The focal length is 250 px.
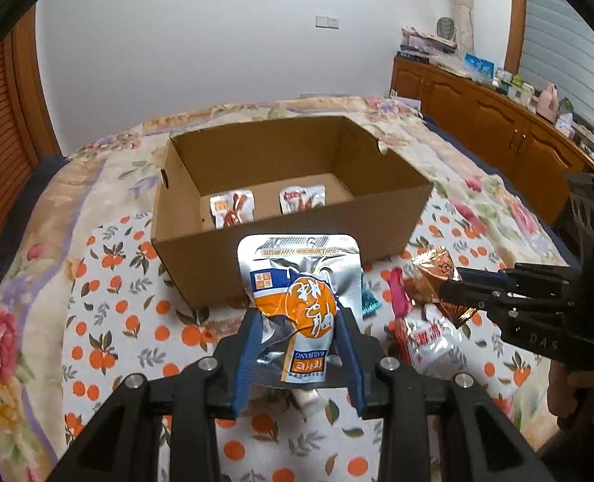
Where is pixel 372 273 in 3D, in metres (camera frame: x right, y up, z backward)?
(0.102, -0.044, -0.330)

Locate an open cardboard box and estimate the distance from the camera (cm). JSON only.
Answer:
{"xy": [289, 223], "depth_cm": 22.5}

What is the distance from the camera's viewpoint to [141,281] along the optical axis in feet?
0.993

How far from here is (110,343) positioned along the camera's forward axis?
0.233 metres

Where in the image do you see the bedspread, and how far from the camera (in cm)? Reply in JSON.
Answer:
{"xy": [109, 307], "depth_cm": 26.8}

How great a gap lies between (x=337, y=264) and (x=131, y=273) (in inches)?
12.50

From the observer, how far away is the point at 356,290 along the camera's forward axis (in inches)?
5.36

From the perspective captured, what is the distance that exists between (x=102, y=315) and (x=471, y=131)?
175.0 cm

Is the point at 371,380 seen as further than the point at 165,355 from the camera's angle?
No

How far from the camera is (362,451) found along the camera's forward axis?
17.5 centimetres

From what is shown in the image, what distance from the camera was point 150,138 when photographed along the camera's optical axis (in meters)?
0.698

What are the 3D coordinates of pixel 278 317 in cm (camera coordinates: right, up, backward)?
(-0.9, -3.5, -11.4)

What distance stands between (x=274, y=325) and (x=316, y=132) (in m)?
0.392

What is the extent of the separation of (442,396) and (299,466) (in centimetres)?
19.6

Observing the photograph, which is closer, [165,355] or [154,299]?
[165,355]

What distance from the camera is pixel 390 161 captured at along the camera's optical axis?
33.5 cm

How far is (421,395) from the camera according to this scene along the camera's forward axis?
0.058 m

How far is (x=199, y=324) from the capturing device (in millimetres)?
268

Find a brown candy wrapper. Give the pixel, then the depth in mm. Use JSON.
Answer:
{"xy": [439, 274], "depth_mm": 179}
